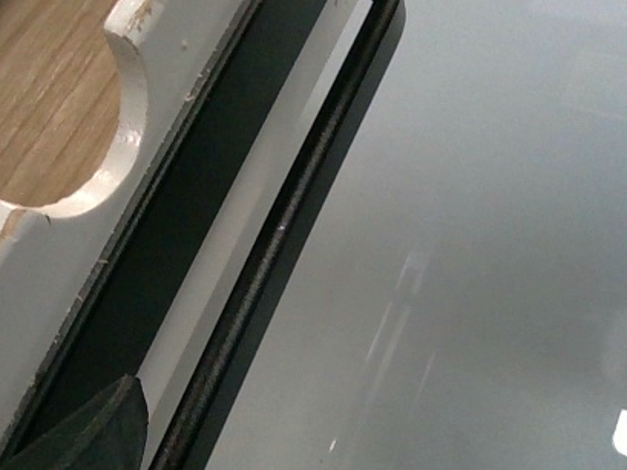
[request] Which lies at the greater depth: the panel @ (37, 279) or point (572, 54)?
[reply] point (572, 54)
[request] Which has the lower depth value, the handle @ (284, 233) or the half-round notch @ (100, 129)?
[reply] handle
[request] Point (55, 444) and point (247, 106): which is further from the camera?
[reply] point (247, 106)
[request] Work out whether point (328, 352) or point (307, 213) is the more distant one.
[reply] point (328, 352)
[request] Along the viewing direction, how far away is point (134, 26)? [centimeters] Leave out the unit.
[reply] 12.2
